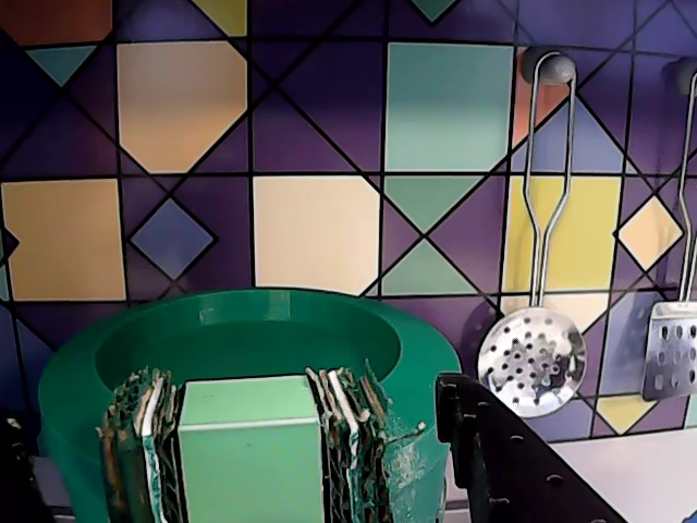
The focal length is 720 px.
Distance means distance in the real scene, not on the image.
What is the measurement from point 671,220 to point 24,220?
0.264 meters

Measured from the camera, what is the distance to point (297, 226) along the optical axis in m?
0.275

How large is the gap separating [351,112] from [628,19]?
114 millimetres

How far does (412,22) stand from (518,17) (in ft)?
0.133

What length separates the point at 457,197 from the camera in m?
0.281

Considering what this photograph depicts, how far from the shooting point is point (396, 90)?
0.264 meters

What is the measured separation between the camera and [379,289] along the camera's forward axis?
0.288 m

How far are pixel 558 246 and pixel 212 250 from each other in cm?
14.0

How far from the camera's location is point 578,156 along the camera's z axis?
0.283 metres

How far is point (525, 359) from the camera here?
0.294 metres

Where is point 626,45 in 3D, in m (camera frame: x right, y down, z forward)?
(0.099, -0.083, 0.272)

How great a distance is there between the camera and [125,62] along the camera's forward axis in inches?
9.76

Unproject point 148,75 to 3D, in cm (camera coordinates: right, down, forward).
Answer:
(-8.1, -6.5, 25.0)

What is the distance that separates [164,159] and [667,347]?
0.231 meters

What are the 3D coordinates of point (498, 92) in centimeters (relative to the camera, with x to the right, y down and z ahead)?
(4.7, -6.3, 27.0)

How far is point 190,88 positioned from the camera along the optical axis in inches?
9.99

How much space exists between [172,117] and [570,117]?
14.9cm

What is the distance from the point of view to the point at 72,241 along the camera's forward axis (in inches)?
10.46
